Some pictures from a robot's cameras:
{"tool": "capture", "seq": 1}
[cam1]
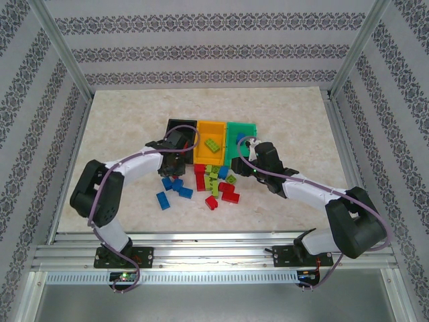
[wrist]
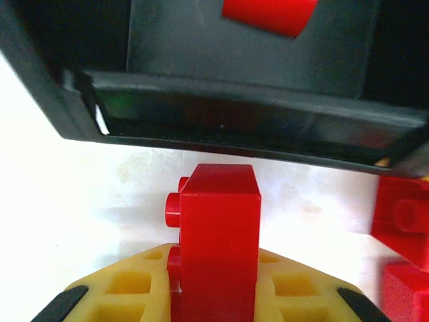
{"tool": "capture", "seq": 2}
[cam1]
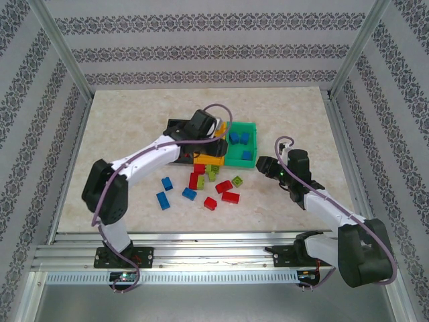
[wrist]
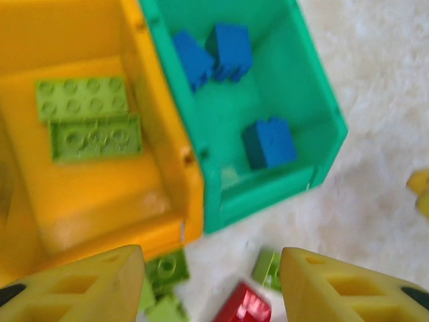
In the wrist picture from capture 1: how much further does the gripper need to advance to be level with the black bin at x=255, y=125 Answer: I'd say 0.6 centimeters.
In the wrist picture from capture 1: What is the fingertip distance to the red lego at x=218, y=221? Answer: The gap is 3.7 centimeters.
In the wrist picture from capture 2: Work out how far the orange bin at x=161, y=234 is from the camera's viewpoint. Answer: 18.1 centimeters.
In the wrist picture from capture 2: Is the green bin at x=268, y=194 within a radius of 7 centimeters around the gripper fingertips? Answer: No
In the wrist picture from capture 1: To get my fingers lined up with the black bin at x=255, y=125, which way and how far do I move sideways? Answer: About 1.2 centimeters right.
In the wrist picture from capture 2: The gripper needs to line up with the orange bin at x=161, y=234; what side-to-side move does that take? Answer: 3.5 centimeters left, more or less.
